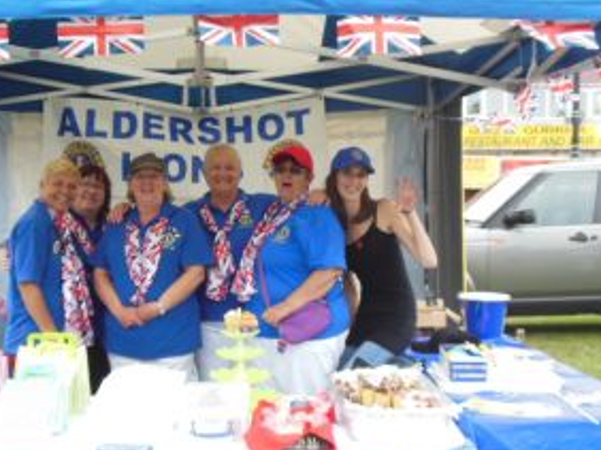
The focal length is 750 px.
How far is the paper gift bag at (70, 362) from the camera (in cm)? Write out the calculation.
Opposite edges: (71, 333), (71, 416)
Physical size ≈ 24.7 cm
Apparent size = 416 − 333 = 83 px
Depth = focal length × physical size / apparent size = 750 × 24.7 / 83 = 223.2 cm
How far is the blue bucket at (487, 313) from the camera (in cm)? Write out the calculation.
Opposite edges: (459, 300), (510, 300)
Physical size ≈ 22.6 cm
Apparent size = 510 − 459 = 51 px
Depth = focal length × physical size / apparent size = 750 × 22.6 / 51 = 332.4 cm
